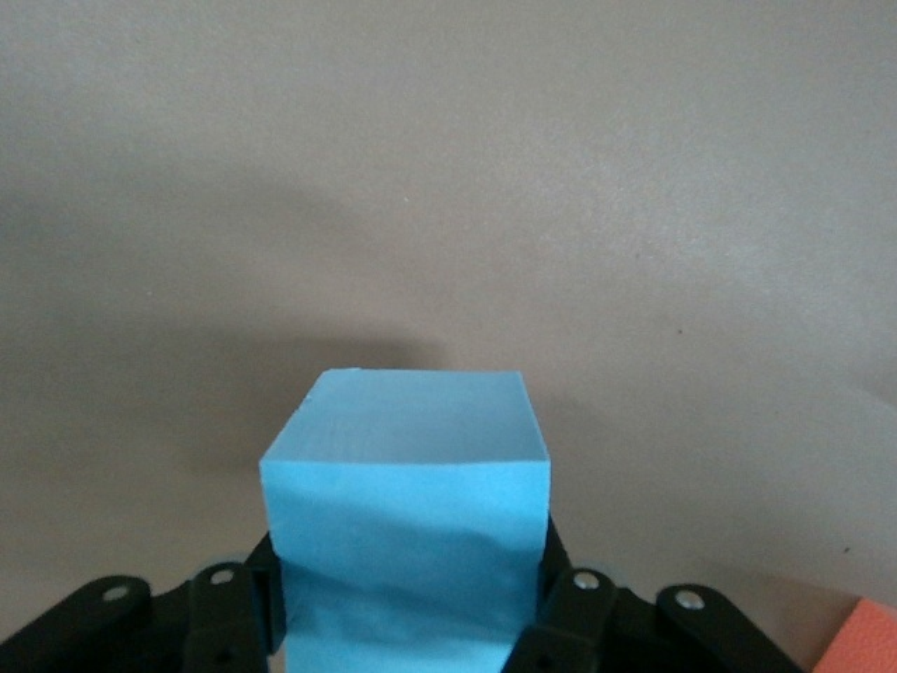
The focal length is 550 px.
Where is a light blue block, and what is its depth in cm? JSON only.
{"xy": [407, 480], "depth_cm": 10.9}
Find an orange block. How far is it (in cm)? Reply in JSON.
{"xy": [864, 645], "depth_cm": 25.5}
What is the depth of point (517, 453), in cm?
11.4
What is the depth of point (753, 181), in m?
0.214
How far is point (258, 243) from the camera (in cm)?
20.2
